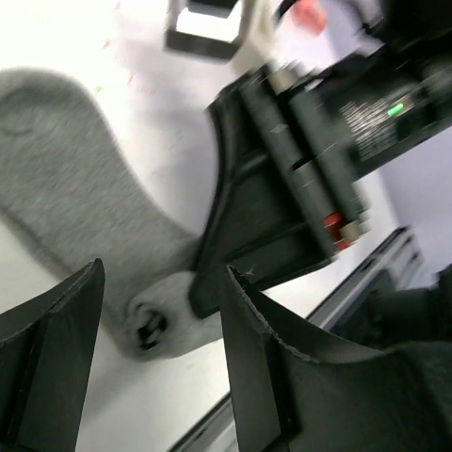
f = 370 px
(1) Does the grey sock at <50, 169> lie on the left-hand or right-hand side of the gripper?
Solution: left
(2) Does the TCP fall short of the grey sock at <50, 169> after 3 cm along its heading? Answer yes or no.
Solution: Yes
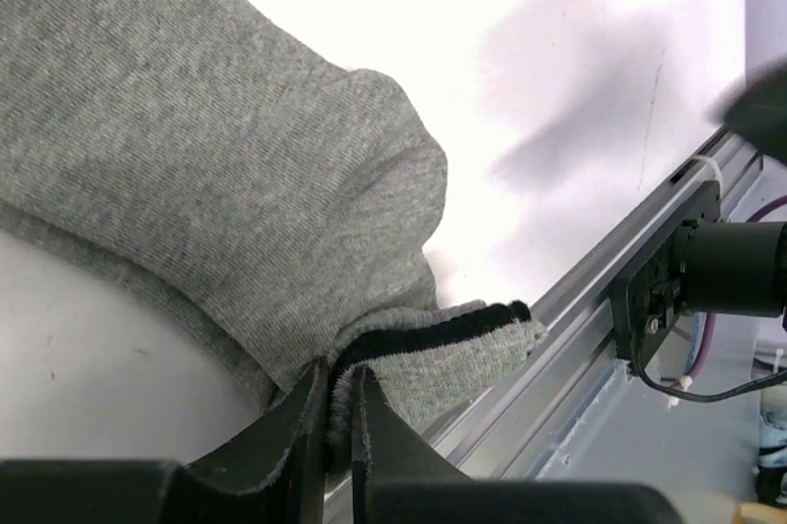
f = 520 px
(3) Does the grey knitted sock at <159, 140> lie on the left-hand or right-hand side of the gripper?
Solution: left
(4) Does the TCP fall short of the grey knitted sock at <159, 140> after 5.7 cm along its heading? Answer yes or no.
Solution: No
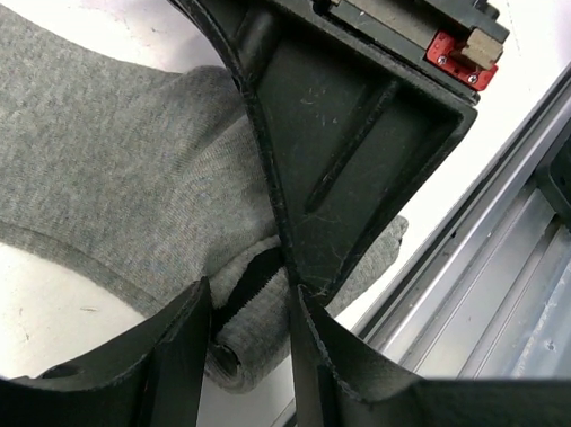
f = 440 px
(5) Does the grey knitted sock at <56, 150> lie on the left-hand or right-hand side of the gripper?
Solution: left
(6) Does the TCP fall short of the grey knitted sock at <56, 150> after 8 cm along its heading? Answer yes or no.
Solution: No
